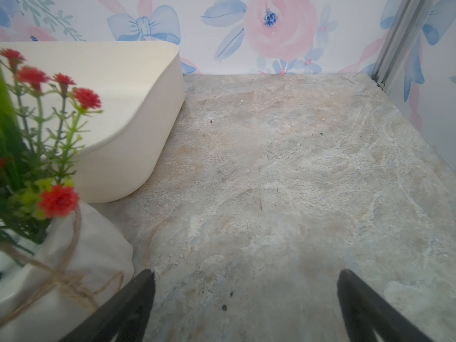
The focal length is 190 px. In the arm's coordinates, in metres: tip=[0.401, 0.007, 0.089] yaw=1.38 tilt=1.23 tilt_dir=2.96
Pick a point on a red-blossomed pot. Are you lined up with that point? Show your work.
Red-blossomed pot: pixel (102, 258)
Where the gripper would land if it went straight down: (251, 316)
Offset right in the picture ~ -0.107 m
Offset up in the picture ~ 0.023 m
Picture right, in the arm's axes = (cos(yaw), sin(yaw)) = (cos(1.38), sin(1.38)) = (0.190, 0.982)
Picture up, in the arm's axes = (-sin(yaw), cos(yaw)) = (-0.982, 0.190)
Move = offset right * picture right + offset up * picture up = -0.107 * (0.190, 0.982) + 0.023 * (-0.982, 0.190) = (-0.043, -0.101) m
Target = tip + move = (0.401, 0.007) + (-0.043, -0.101) = (0.358, -0.094) m
Distance to move = sqrt((-0.043)**2 + (-0.101)**2) = 0.110 m
Lined up (within 0.02 m)? 0.110 >= 0.02, so no
